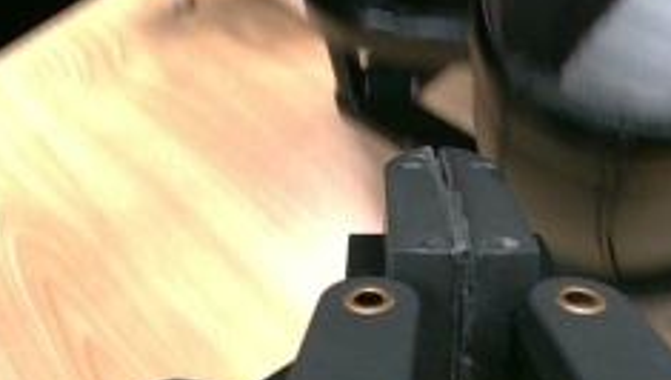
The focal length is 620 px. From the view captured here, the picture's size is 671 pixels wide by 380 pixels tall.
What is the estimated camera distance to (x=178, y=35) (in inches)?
17.69

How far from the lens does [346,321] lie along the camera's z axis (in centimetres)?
6.8

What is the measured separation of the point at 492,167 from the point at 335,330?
0.174ft

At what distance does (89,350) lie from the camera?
32.1 centimetres

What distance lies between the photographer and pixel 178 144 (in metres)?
0.39

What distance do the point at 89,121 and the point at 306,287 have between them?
202 millimetres

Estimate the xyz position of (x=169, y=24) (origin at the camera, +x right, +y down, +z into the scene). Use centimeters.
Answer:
(-12.0, -12.1, 46.0)

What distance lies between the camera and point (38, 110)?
1.426 feet

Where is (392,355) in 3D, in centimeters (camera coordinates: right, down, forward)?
(0.6, 1.7, 6.2)

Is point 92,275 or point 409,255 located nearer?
point 409,255

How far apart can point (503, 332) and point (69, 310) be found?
0.31 meters

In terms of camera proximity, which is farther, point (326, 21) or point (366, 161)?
point (366, 161)

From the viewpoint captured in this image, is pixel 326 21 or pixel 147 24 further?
pixel 147 24

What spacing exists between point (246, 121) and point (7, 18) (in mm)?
468

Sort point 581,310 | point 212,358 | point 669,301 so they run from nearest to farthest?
point 581,310 < point 669,301 < point 212,358

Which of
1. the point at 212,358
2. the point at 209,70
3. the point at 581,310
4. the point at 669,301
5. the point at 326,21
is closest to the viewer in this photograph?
the point at 581,310

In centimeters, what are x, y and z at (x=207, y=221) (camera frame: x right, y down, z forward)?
(-7.0, 1.7, 35.1)

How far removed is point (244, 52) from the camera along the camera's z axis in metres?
0.42

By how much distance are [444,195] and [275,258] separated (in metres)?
0.24

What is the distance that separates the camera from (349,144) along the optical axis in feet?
1.18

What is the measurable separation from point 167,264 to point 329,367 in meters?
0.29

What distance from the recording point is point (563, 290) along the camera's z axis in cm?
7.3

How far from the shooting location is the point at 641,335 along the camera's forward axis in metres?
0.06
